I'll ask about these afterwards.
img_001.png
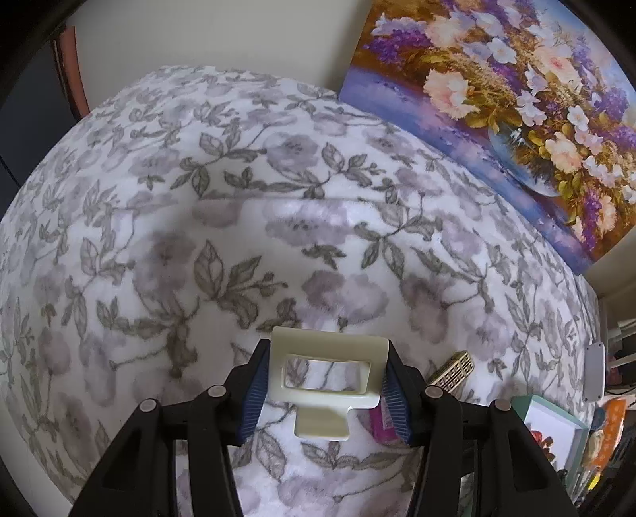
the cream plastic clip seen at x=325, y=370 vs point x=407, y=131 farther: point x=407, y=131
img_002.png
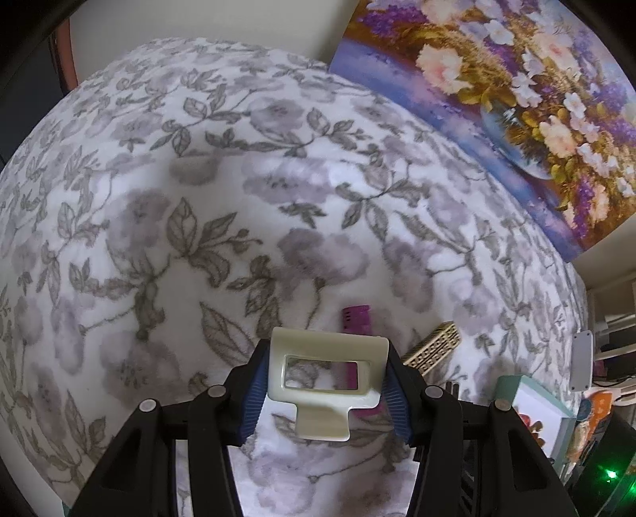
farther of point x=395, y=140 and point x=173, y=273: point x=395, y=140
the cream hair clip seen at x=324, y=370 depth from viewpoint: 0.16 meters
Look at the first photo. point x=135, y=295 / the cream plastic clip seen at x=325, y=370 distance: 0.17 meters
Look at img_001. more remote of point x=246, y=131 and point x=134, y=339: point x=246, y=131
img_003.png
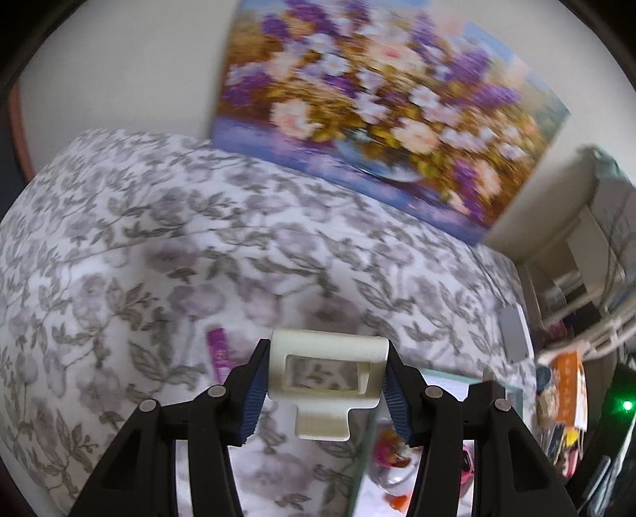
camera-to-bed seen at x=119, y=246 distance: 0.25 meters
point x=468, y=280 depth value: 0.41 meters
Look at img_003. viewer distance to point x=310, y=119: 0.34 meters
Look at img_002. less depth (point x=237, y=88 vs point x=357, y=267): point x=357, y=267
